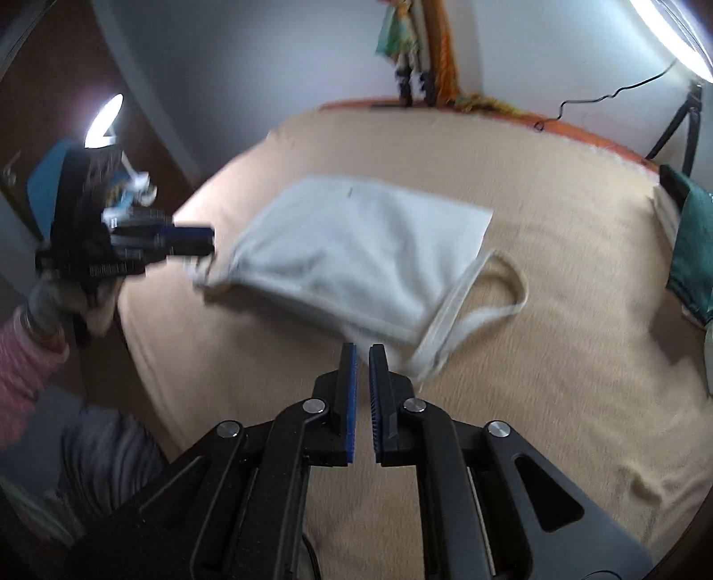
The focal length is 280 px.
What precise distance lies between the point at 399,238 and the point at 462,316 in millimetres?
82

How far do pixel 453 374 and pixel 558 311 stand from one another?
0.099m

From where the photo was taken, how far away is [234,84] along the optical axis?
0.695 meters

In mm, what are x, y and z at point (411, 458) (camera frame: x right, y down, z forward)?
(16, 49, 63)

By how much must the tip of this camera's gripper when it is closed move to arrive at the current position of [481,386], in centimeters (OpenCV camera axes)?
(8.5, 3.5, 3.2)

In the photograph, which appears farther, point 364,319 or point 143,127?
point 143,127

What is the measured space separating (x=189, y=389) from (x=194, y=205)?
0.339 metres

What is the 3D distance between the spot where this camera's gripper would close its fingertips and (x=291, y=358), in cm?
10.3

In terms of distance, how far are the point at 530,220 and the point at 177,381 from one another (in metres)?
0.395

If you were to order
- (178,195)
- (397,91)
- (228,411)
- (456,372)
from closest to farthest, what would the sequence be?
(456,372) → (228,411) → (397,91) → (178,195)

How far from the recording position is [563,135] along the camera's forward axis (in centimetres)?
27.8

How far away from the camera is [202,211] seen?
0.400 m

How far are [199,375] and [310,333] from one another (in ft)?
0.426

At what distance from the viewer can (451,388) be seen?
167mm

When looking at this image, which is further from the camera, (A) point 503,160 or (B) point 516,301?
(A) point 503,160

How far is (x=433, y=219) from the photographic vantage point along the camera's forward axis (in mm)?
233

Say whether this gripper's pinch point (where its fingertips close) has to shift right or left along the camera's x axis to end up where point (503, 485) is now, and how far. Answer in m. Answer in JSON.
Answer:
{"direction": "right", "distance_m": 0.032}

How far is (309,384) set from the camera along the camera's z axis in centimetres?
19.7

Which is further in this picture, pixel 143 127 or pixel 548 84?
pixel 143 127

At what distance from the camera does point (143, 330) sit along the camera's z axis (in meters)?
0.298

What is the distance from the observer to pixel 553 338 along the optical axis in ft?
0.525

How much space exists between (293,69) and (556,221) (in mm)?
702

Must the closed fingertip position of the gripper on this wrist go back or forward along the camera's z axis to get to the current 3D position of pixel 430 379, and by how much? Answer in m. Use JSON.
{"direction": "forward", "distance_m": 0.045}

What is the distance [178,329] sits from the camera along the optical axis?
0.276 meters

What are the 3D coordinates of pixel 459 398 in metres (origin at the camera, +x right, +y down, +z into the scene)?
(0.070, 0.078, 0.162)

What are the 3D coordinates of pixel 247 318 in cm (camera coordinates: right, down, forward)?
(-10.2, 3.6, 25.0)

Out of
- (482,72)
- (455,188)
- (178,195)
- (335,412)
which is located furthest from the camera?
(178,195)
